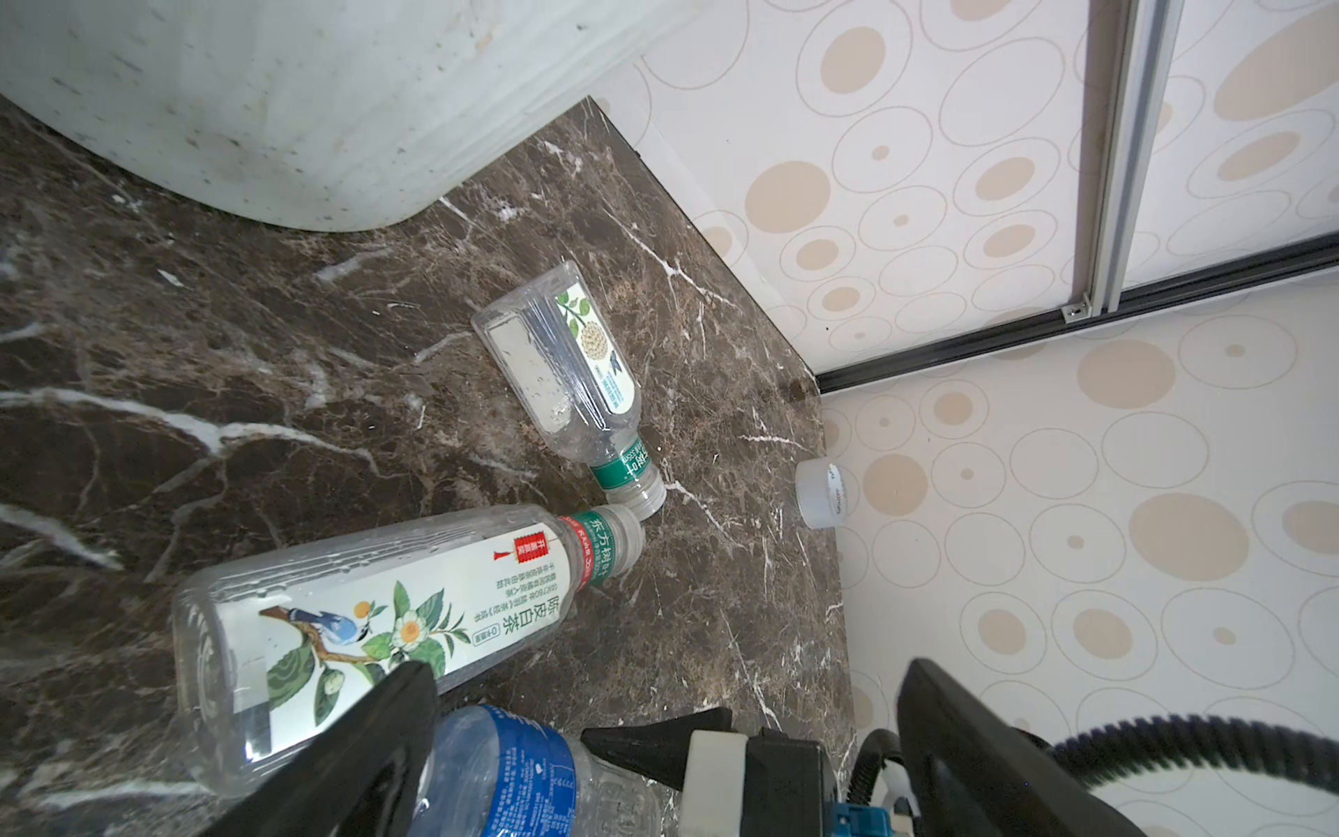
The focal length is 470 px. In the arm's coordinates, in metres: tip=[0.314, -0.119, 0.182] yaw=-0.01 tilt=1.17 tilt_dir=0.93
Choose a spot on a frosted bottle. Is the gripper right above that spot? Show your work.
Frosted bottle: pixel (513, 777)
Where the gripper would land: (378, 662)
Gap right in the picture ≈ 0.059 m
Gap up in the picture ≈ -0.042 m
Picture right, in the arm's axes = (cos(yaw), sin(yaw)) = (cos(-0.01), sin(-0.01)) = (1.000, -0.010)
Picture up, in the arm's axes = (-sin(yaw), cos(yaw)) = (0.010, 1.000)
Move = gap right * picture right + gap up * picture up = 0.059 * (1.000, -0.010) + (-0.042) * (0.010, 1.000) = (0.059, -0.043) m
Goal = tip + move = (0.314, -0.119) + (0.059, -0.043) = (0.373, -0.162) m
Distance to move = sqrt(0.059^2 + (-0.043)^2) = 0.073 m
Lined up (within 0.02 m)? 0.073 >= 0.02, so no
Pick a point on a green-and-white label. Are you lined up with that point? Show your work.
Green-and-white label: pixel (588, 329)
Where the gripper would land: (378, 662)
Gap right in the picture ≈ 0.085 m
Gap up in the picture ≈ 0.161 m
Picture right, in the arm's axes = (cos(yaw), sin(yaw)) = (cos(-0.01), sin(-0.01)) = (1.000, -0.010)
Picture up, in the arm's axes = (-sin(yaw), cos(yaw)) = (0.010, 1.000)
Move = gap right * picture right + gap up * picture up = 0.085 * (1.000, -0.010) + 0.161 * (0.010, 1.000) = (0.087, 0.160) m
Goal = tip + move = (0.314, -0.119) + (0.087, 0.160) = (0.401, 0.041) m
Distance to move = sqrt(0.087^2 + 0.160^2) = 0.182 m
Lined up (within 0.02 m)? 0.182 >= 0.02, so no
